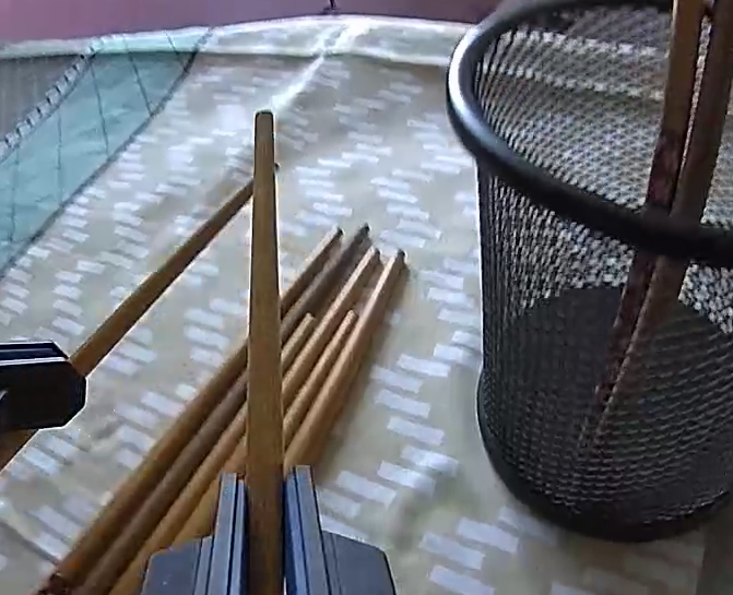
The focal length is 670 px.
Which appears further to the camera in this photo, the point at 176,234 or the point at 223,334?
the point at 176,234

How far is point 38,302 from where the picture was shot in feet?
0.777

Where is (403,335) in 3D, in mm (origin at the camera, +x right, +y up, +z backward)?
(11, -11, -202)

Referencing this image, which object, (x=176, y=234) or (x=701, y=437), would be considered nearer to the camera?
(x=701, y=437)

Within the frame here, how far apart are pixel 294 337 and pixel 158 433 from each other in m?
0.050

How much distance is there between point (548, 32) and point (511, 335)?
0.067m

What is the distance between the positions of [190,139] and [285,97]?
0.048 m

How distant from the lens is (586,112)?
140 mm

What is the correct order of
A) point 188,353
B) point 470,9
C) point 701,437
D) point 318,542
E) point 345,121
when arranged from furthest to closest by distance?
point 470,9
point 345,121
point 188,353
point 701,437
point 318,542

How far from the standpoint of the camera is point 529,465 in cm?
15.3

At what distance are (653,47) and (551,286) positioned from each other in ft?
0.224

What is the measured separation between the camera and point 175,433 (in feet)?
0.584

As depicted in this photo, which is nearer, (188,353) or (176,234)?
(188,353)

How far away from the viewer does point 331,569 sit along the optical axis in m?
0.091

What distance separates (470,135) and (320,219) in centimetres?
14.4

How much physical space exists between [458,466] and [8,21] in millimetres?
689

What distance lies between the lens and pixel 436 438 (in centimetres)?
17.6

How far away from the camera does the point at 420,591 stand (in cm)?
14.7

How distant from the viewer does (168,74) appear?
34.0 cm

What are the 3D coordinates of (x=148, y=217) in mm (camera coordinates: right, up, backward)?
(-88, 33, -261)

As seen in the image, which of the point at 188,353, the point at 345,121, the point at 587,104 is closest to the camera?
the point at 587,104

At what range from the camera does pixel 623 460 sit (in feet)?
0.425

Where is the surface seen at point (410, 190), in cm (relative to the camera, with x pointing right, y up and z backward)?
(1.7, 4.0, -25.1)
